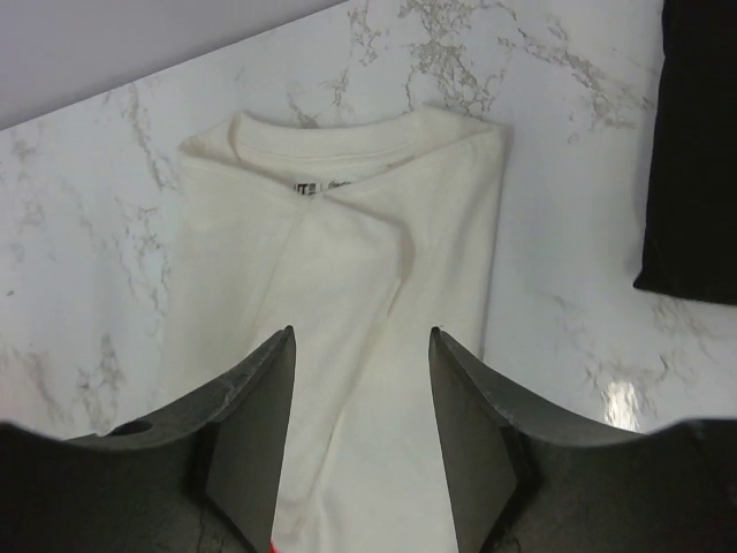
Looking at the image, how far left or right of the fingertips is the white cloth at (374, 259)? In millimeters, please. Count right as positive.
Answer: 8
Would a 60 mm advance of the TCP along its approach vector fall short of the white cloth?
Answer: yes
